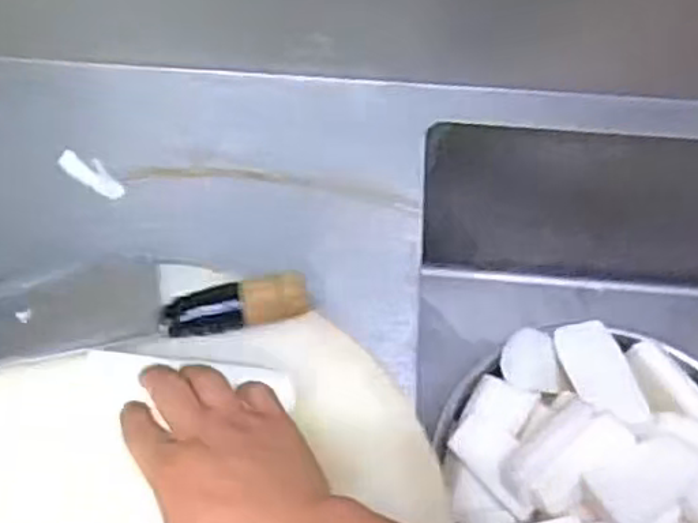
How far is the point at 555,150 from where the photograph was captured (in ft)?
3.02

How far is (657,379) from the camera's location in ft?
2.45

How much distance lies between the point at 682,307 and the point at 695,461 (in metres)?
0.31

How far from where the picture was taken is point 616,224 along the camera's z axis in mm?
952

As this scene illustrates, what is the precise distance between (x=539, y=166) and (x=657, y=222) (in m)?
0.15

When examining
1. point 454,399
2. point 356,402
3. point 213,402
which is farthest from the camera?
point 454,399

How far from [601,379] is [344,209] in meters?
0.29

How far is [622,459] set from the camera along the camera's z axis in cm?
68.7

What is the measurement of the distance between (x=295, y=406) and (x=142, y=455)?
115mm

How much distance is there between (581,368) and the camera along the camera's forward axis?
0.77 m

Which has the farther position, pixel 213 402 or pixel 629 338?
pixel 629 338

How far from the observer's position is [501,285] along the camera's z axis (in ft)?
3.11

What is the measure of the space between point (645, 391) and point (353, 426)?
332 mm

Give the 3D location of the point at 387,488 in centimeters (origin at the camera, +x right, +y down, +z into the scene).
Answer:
(2.4, 14.4, 52.4)

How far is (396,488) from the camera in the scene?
20.67 inches

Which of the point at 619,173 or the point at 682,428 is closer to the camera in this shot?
the point at 682,428

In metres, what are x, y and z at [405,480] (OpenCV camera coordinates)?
(0.036, 0.139, 0.527)

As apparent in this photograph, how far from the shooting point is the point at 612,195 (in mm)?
944

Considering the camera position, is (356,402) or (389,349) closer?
(356,402)

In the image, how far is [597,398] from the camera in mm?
748

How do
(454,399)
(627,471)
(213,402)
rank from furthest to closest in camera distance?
(454,399) > (627,471) > (213,402)

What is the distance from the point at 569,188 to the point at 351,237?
368 millimetres

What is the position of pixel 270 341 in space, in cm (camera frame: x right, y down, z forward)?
(-5.1, 5.2, 53.5)
